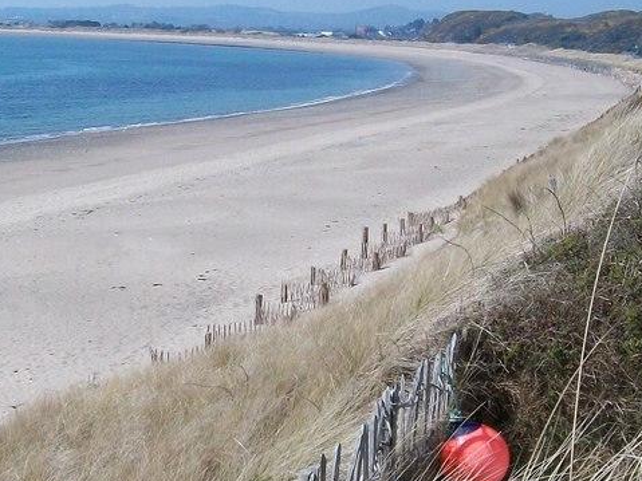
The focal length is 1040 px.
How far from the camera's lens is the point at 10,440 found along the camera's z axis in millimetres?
7006

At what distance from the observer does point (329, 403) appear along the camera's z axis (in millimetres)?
6054

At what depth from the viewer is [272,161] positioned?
26478 millimetres

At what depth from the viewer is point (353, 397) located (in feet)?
19.9

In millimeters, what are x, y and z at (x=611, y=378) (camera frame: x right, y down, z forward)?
(1375, 657, 5116)

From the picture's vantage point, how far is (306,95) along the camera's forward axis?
59.6 meters

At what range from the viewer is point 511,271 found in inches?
258

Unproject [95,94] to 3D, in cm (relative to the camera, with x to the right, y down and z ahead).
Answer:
(-1201, -780, 5484)

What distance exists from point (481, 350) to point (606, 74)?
69.7m

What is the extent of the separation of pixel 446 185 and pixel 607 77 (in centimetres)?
4914

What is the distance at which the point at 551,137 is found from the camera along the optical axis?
32.4m

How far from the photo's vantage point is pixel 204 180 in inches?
907

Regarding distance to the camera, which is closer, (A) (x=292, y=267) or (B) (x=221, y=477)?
(B) (x=221, y=477)

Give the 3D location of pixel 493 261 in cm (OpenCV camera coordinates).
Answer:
(116, 15, 721)

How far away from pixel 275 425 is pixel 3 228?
12.1 metres

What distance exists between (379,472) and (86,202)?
1599 centimetres

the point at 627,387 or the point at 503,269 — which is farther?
the point at 503,269

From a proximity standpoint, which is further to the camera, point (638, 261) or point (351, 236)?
point (351, 236)

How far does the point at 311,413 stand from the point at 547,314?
1.45 meters

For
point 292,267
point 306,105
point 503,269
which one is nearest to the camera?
point 503,269

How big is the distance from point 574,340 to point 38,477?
3.22 metres

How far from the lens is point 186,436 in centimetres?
615

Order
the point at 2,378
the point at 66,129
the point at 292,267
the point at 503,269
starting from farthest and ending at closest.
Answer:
1. the point at 66,129
2. the point at 292,267
3. the point at 2,378
4. the point at 503,269
